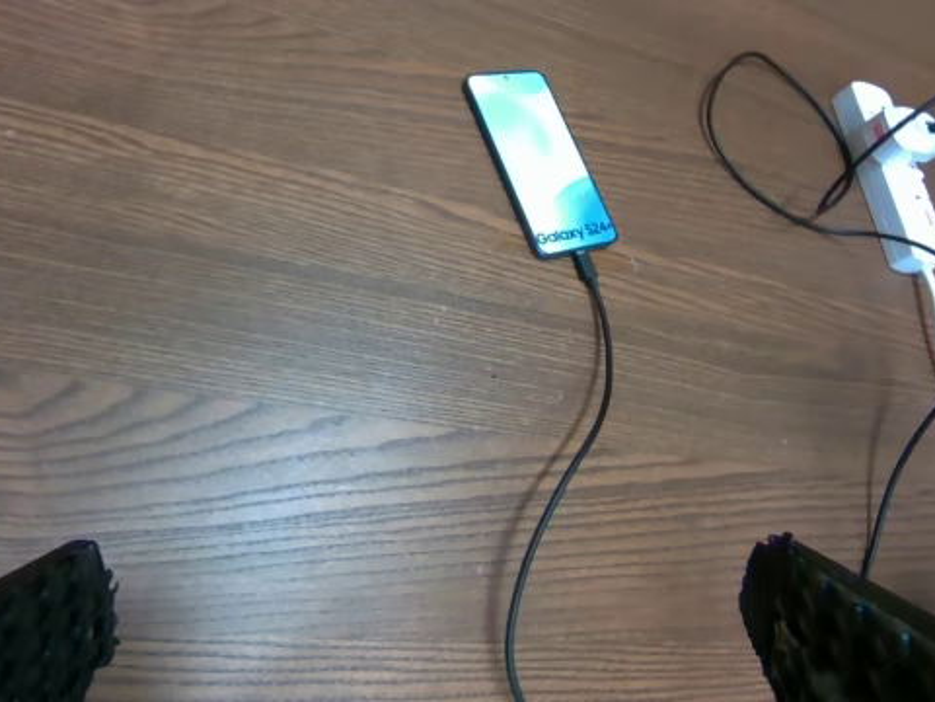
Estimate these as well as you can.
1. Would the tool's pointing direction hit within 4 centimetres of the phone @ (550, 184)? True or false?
False.
